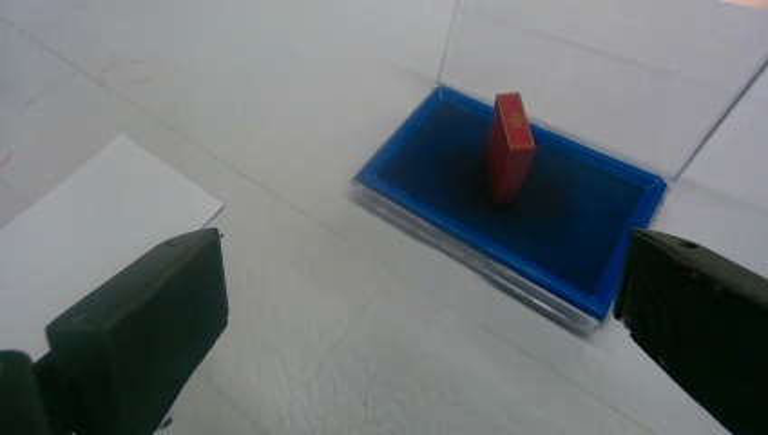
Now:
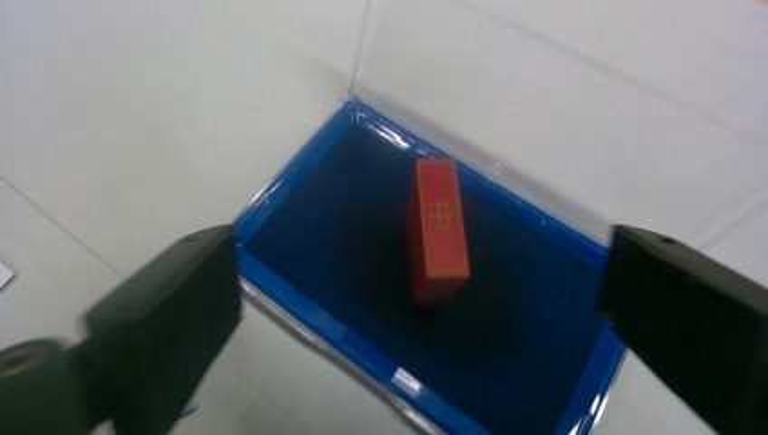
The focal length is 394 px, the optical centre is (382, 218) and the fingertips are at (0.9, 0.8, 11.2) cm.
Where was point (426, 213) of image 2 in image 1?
[505, 119]
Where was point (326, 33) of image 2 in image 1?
[414, 52]
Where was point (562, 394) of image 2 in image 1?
[605, 253]
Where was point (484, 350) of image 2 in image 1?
[546, 228]
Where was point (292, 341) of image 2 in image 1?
[412, 240]
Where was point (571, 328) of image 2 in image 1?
[608, 215]
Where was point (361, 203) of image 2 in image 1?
[452, 148]
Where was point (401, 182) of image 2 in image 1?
[479, 134]
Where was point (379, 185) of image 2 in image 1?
[464, 137]
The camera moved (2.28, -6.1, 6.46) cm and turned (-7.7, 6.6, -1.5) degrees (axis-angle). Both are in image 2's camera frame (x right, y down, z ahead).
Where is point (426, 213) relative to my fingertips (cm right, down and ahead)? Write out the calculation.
Match in image 1: (505, 119)
Lens distortion: small
Without the rotation = (505, 119) rotated by (7.7, -6.6, 1.5) degrees = (464, 67)
Disparity in y = 67 - 213 = -146 px
Pixels from centre = 67 - 218 = -151 px
Depth = (focal length · move down - pixels from centre · move ahead) / disparity = (394 · (-6.1) - (-151) · 6.46) / (-146) = (-2403.4 - (-975.46)) / (-146) = -1427.94 / (-146) = 9.8 cm
Right of the camera = (x - centre x) · depth / focal length = (426 - 382) · 9.8 / 394 = 1.1 cm
Down from the camera = (y - centre y) · depth / focal length = (213 - 218) · 9.8 / 394 = -0.1 cm
From the fingertips = (right, down, depth) - fingertips = (1.1, -0.1, 9.8) - (0.9, 0.8, 11.2) = (0.2, -0.9, -1.4) cm
Would closing now pinch that exact spot? maybe
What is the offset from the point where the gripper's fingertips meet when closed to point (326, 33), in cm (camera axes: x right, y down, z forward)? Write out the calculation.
Match in image 1: (414, 52)
Lens distortion: small
Without the rotation = (414, 52) rotated by (7.7, -6.6, 1.5) degrees = (374, -13)
Disparity in x = 374 - 326 = 48 px
Pixels from centre = 374 - 382 = -8 px
Depth = (focal length · move right - pixels from centre · move ahead) / disparity = (394 · 2.28 - (-8) · 6.46) / 48 = (898.32 - (-51.68)) / 48 = 950 / 48 = 19.8 cm
Right of the camera = (x - centre x) · depth / focal length = (326 - 382) · 19.8 / 394 = -2.8 cm
Down from the camera = (y - centre y) · depth / focal length = (33 - 218) · 19.8 / 394 = -9.3 cm
From the fingertips = (right, down, depth) - fingertips = (-2.8, -9.3, 19.8) - (0.9, 0.8, 11.2) = (-3.7, -10.1, 8.6) cm
Would closing now pinch that exact spot? no
